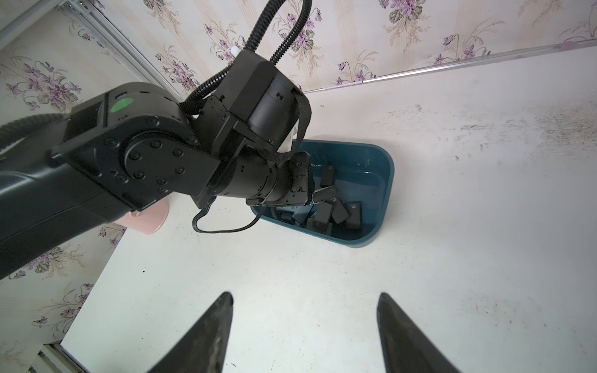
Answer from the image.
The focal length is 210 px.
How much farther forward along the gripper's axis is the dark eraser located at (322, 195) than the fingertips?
26.4 cm
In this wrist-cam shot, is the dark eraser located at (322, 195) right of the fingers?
yes
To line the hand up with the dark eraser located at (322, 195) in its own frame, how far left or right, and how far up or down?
3.6 cm right; 9.3 cm down
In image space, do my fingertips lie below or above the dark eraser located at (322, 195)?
below
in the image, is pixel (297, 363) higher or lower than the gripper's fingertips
lower
